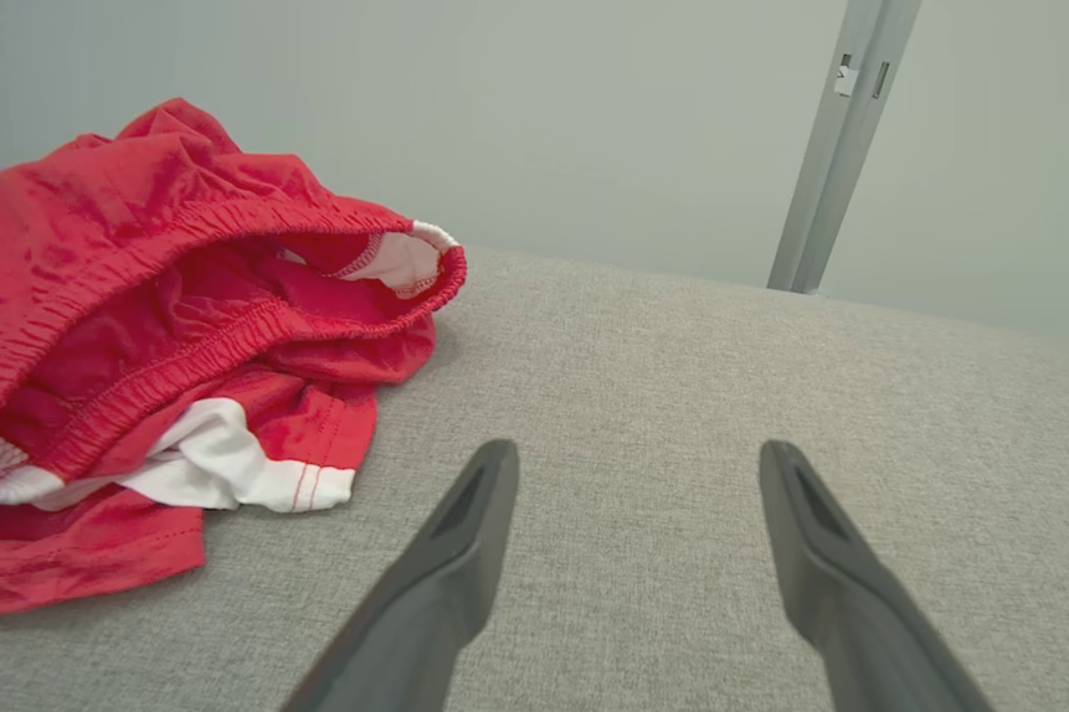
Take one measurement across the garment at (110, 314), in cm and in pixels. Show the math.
Physical size: about 12.8 cm
Edge pixels: (42, 158), (203, 527)
Size in pixels = sqrt((203 - 42)^2 + (527 - 158)^2) = 403 px
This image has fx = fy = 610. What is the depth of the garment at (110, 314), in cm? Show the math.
Distance = focal length * physical size / size in pixels = 610 * 12.8 / 403 = 19.4 cm
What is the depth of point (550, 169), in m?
0.666
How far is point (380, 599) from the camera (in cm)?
7.6
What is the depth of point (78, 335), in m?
0.178
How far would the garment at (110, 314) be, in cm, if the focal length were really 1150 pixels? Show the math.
Distance = focal length * physical size / size in pixels = 1150 * 12.8 / 403 = 36.5 cm
